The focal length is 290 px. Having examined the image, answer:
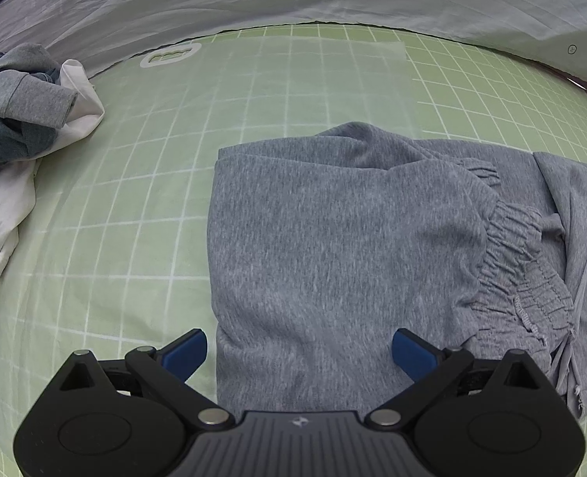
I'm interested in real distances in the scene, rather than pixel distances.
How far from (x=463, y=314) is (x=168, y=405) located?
0.495ft

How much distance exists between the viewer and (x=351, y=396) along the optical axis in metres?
0.14

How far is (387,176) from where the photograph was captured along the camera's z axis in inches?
7.68

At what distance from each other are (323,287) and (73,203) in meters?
0.26

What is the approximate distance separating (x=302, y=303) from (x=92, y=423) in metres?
0.12

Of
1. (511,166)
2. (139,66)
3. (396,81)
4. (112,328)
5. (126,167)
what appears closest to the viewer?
(112,328)

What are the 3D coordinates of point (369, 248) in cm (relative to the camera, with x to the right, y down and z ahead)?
(4.8, 0.6, 17.9)

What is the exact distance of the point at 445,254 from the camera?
0.16m

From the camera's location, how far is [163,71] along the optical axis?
0.32 metres

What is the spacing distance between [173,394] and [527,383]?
0.352ft

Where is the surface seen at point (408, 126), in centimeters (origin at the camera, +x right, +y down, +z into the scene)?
(10.7, -10.9, 24.8)

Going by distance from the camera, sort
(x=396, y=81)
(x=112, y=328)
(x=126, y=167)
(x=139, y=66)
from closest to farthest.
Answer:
(x=112, y=328) < (x=126, y=167) < (x=396, y=81) < (x=139, y=66)

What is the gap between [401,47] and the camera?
0.32m

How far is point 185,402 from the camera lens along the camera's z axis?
2.44 inches

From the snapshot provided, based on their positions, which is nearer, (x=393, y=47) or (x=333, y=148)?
(x=333, y=148)

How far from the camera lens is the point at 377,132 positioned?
19.9 cm

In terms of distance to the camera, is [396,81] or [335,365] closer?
[335,365]

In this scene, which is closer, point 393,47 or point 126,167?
point 126,167

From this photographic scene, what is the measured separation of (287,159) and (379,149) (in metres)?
0.07

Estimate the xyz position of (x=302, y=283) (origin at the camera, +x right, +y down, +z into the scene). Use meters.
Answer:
(0.005, 0.026, 0.168)

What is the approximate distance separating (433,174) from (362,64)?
0.21 m

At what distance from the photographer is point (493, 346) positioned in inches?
5.00

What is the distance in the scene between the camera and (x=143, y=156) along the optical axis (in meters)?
0.25
